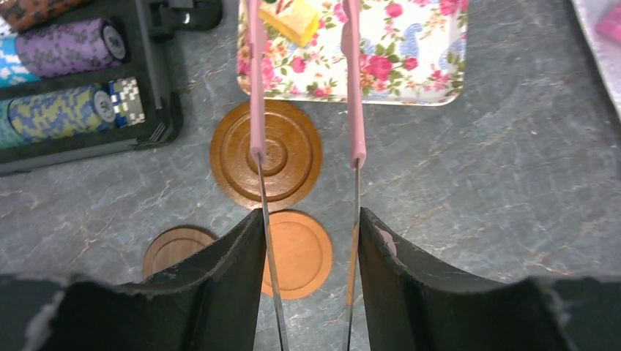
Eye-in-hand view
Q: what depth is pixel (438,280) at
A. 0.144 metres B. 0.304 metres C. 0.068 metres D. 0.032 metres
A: C
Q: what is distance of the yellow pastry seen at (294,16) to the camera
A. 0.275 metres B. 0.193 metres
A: A
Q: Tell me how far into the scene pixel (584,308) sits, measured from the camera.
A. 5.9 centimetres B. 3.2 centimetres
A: B
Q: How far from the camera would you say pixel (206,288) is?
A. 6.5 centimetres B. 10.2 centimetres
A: A
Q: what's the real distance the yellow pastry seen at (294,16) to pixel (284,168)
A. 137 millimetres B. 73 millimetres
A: A
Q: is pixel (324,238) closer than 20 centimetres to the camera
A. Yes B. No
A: B
